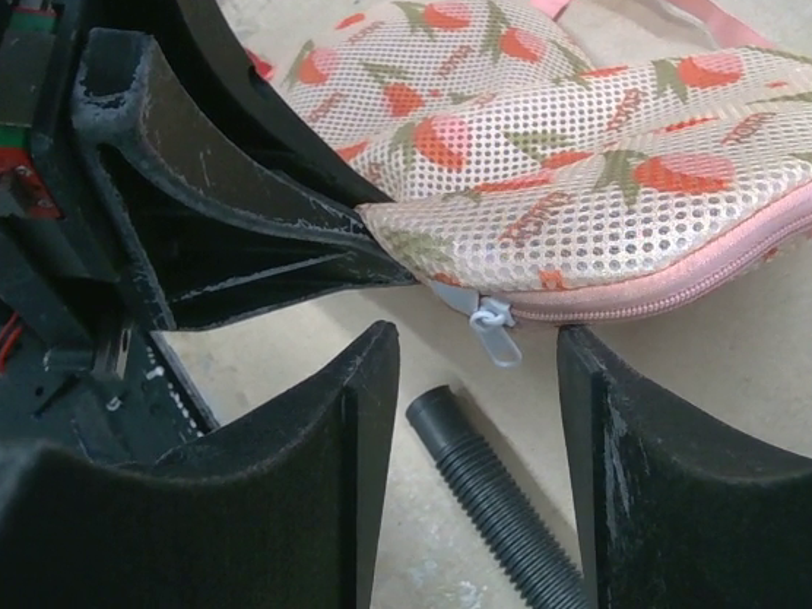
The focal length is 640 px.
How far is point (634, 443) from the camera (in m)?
0.078
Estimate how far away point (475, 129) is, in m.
0.235
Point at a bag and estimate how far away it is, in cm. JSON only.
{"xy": [598, 186], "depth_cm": 15.3}
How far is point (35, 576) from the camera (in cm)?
3.4
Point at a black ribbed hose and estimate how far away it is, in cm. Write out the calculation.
Position in the image: (538, 565)
Edges: (474, 521), (518, 491)
Size in the image = sqrt((518 - 474)**2 + (521 - 491)**2) = 53 px
Real size ~ 2.2 cm
Depth = focal length * real size / size in the image = 640 * 2.2 / 53 = 26.6 cm
